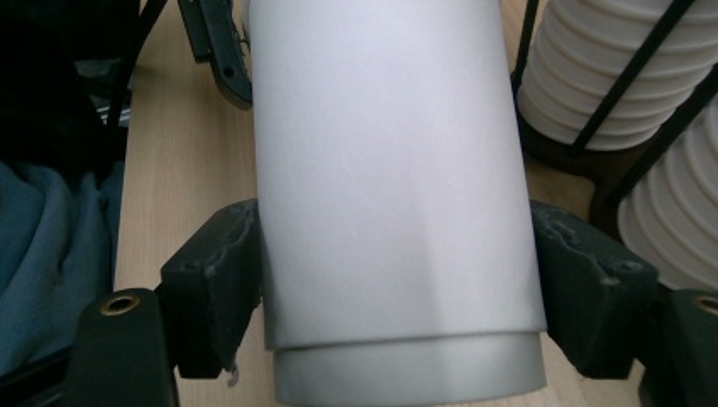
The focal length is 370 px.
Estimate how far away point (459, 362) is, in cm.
6.9
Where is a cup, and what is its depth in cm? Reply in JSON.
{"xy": [393, 185], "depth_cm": 7.5}
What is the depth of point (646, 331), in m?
0.066
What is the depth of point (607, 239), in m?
0.077
